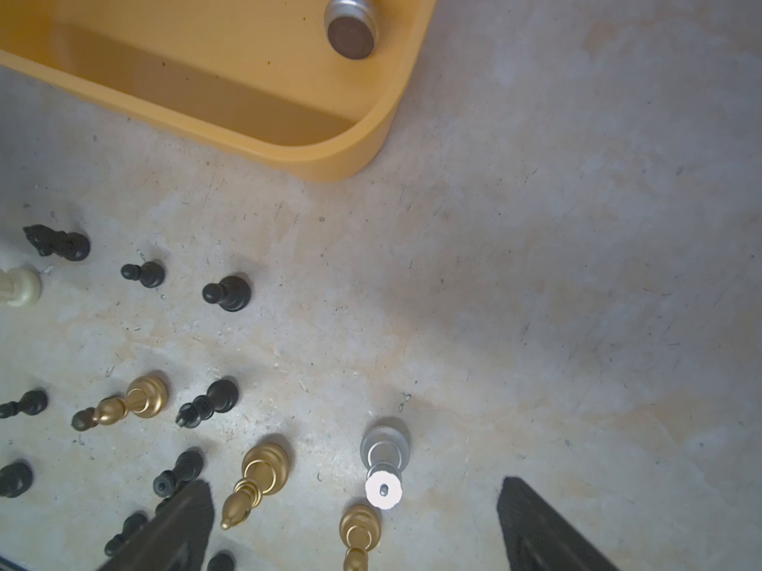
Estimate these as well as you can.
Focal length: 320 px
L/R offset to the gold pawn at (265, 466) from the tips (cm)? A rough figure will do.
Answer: Best guess: 6 cm left.
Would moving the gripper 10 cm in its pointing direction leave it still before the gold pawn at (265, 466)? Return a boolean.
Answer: False
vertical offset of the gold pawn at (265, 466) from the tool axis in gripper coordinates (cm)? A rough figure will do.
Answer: It's 8 cm down.
